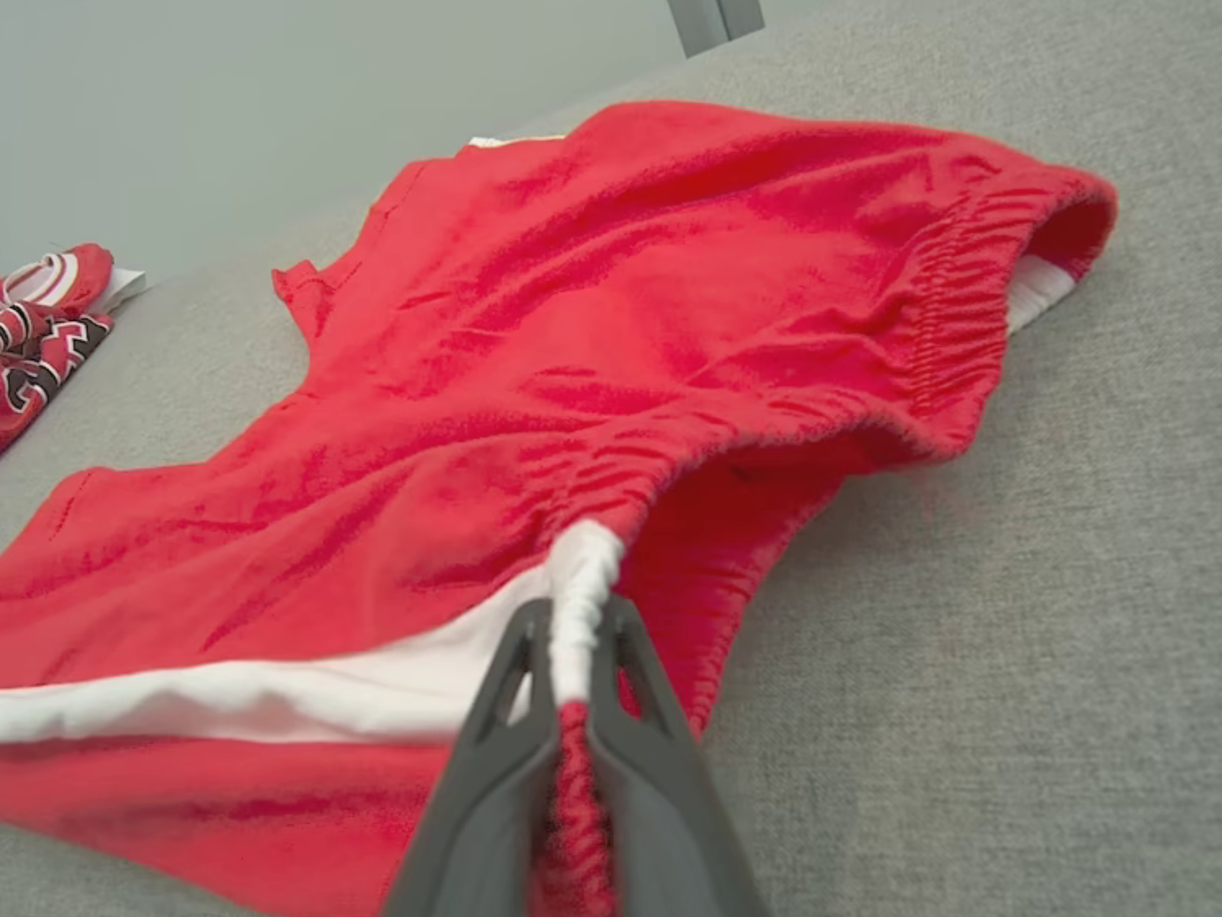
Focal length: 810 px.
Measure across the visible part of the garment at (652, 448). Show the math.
Actual size ≈ 24.5 cm
Endpoints: (100, 847), (1048, 164)
Size in pixels = √((1048 − 100)² + (847 − 164)²) = 1168 px
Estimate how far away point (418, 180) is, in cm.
34.9
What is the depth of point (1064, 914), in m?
0.12
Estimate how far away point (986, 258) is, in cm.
15.5
